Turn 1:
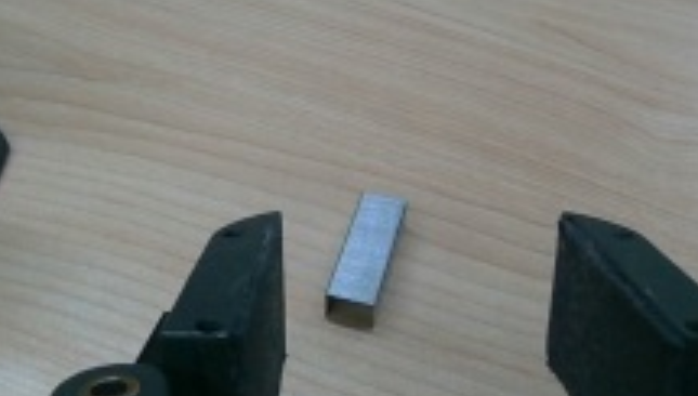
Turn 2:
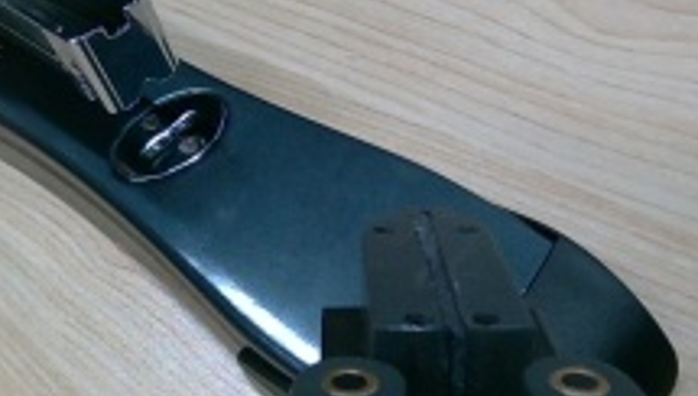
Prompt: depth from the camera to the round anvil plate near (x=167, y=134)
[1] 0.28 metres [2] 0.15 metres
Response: [2] 0.15 metres

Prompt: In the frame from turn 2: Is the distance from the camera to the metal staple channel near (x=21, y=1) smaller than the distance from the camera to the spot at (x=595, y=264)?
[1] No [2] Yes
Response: [1] No

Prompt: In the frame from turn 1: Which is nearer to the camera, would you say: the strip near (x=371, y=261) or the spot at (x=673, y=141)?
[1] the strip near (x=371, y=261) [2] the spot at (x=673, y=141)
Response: [1] the strip near (x=371, y=261)

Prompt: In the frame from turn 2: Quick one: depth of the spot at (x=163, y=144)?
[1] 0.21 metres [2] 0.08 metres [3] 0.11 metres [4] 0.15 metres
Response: [4] 0.15 metres

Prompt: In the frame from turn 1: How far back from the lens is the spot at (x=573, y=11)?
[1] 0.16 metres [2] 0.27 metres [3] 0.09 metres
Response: [2] 0.27 metres

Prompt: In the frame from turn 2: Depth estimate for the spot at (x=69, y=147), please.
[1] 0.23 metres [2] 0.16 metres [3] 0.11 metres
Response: [2] 0.16 metres

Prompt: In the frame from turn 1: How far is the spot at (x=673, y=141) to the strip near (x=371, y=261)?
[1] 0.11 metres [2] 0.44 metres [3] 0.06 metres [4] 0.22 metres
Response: [1] 0.11 metres

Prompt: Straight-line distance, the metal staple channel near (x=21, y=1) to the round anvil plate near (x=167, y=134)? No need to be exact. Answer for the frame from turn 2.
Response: 0.04 metres

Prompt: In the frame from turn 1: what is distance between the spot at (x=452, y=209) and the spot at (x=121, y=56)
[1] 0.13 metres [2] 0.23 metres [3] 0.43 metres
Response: [1] 0.13 metres

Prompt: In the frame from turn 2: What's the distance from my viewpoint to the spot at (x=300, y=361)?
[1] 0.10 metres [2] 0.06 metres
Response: [1] 0.10 metres

